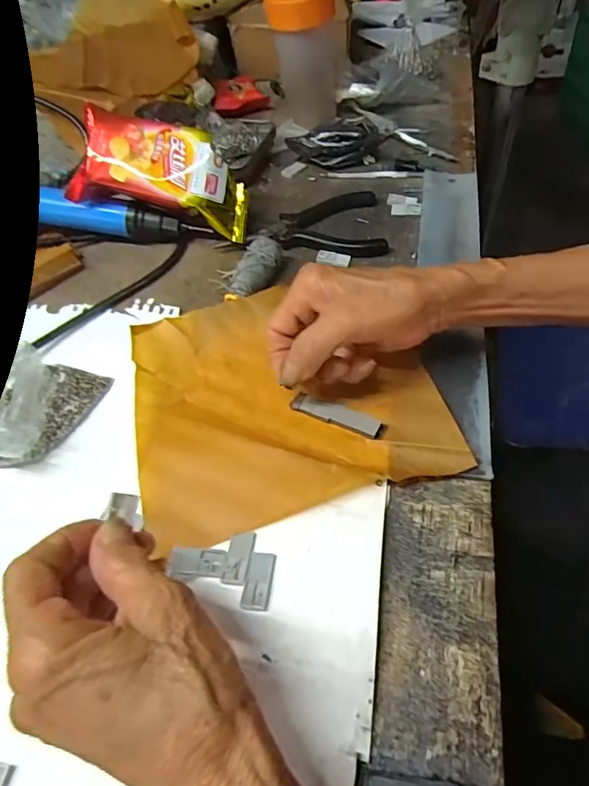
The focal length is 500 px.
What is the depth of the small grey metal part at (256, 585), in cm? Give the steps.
Endpoints: (263, 553), (253, 611)
Actual span ≈ 3.1 cm
Apparent span = √((263 − 253)² + (611 − 553)²) = 59 px
Distance from the camera = focal length × actual span / apparent span = 500 × 3.1 / 59 = 26.3 cm
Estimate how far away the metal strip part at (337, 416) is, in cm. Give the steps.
Endpoints: (293, 398), (383, 431)
Actual span ≈ 6.3 cm
Apparent span = √((383 − 293)² + (431 − 398)²) = 96 px
Distance from the camera = focal length × actual span / apparent span = 500 × 6.3 / 96 = 32.8 cm
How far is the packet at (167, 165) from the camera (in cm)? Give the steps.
Endpoints: (69, 181), (247, 227)
Actual span ≈ 15.8 cm
Apparent span = √((247 − 69)² + (227 − 181)²) = 184 px
Distance from the camera = focal length × actual span / apparent span = 500 × 15.8 / 184 = 42.9 cm
